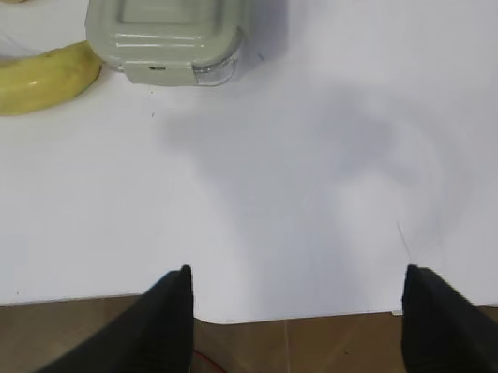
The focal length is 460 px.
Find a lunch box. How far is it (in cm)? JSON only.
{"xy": [168, 34], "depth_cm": 29.4}
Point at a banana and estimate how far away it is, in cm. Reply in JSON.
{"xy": [45, 75], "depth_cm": 32.0}
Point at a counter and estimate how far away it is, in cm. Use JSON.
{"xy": [373, 136], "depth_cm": 34.2}
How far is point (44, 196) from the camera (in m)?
0.334
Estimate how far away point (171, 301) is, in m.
0.100
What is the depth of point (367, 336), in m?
1.078
